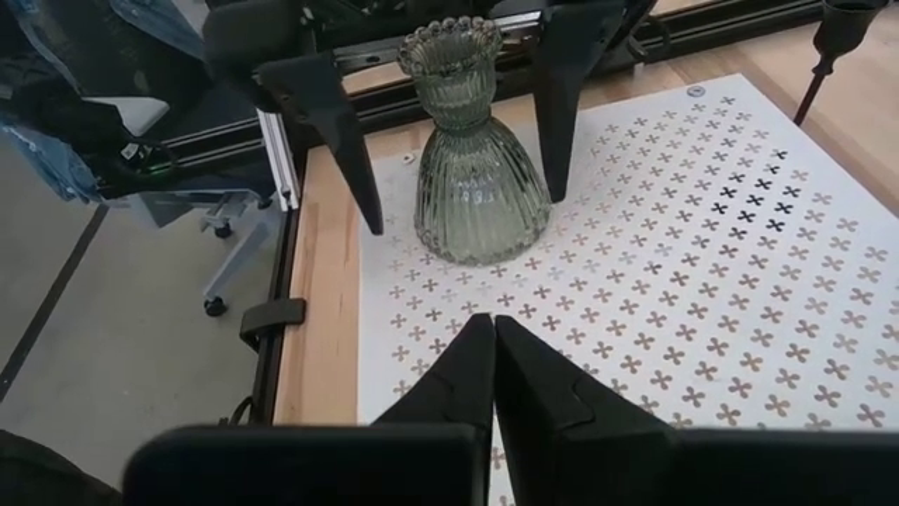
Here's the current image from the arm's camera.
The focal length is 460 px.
If we only count the gripper's forward direction, how far is the grey-green bell-shaped holder at [478, 155] from the fingertips, in cm?

Around 9.7 cm to go.

Gripper pointing at the grey-green bell-shaped holder at [478, 155] with under 1 cm of offset from its axis? (Y/N)

N

